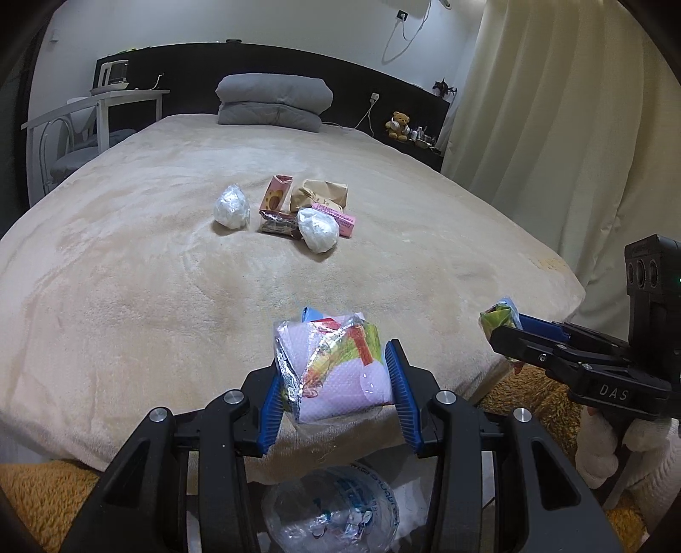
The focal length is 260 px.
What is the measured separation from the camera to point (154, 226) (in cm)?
26.2

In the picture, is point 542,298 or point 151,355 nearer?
point 151,355

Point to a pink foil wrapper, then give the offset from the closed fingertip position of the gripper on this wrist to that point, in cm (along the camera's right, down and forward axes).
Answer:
(336, 366), offset (-0.2, -0.4, -3.7)

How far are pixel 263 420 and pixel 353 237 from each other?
320 millimetres

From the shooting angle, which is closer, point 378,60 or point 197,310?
point 197,310

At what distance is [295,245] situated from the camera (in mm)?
319

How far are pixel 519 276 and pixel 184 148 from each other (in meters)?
0.937

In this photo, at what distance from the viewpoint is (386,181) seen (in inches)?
26.76

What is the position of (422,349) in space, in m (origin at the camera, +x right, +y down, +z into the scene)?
(0.085, 0.069, 0.264)

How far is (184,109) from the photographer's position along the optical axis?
1.299 metres

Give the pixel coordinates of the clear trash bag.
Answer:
(330, 508)

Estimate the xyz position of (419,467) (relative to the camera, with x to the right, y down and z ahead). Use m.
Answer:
(0.206, 0.489, 0.554)

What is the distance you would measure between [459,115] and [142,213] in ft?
7.459

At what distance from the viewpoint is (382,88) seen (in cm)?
169.9

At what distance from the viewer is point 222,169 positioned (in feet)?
1.531

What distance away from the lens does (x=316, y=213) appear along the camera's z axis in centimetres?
30.5

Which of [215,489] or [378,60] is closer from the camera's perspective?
[215,489]

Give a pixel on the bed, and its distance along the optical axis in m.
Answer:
(128, 298), 0.178 m

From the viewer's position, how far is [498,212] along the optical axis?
825 mm

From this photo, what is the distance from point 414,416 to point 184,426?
7.3 centimetres
